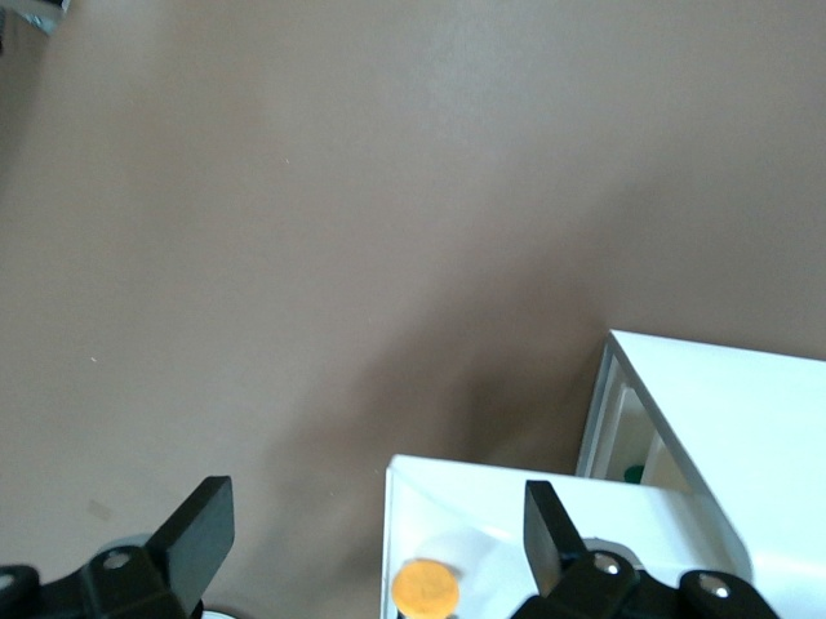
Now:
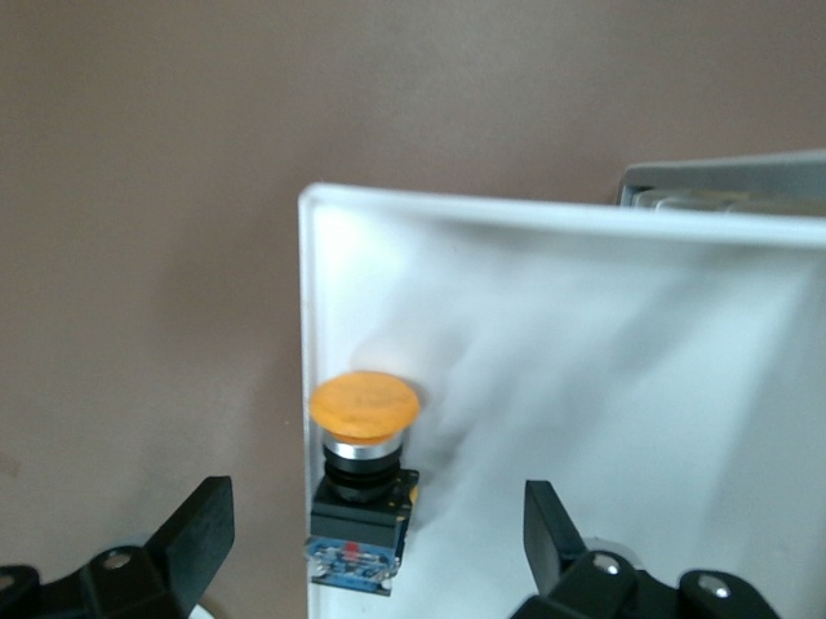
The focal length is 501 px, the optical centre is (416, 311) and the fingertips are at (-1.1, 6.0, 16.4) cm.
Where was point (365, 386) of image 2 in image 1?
[425, 577]
